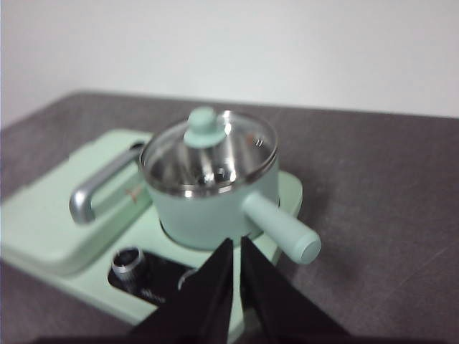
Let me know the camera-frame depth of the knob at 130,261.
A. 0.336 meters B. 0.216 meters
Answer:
A.
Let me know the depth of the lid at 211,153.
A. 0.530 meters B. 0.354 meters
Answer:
B.
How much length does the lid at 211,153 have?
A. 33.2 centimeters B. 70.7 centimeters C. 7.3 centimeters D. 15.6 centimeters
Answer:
D.
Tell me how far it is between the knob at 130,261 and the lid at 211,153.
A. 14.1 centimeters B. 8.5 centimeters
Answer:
A.
